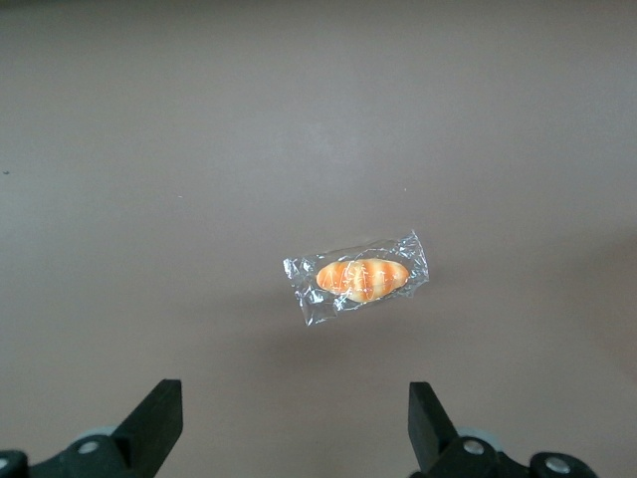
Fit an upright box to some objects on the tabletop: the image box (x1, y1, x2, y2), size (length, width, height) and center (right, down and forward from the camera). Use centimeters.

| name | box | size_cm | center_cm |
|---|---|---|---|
| plastic wrapped bread | [284, 231, 429, 326] | [20.4, 10.2, 3.0] | [6.1, 5.7, 56.9] |

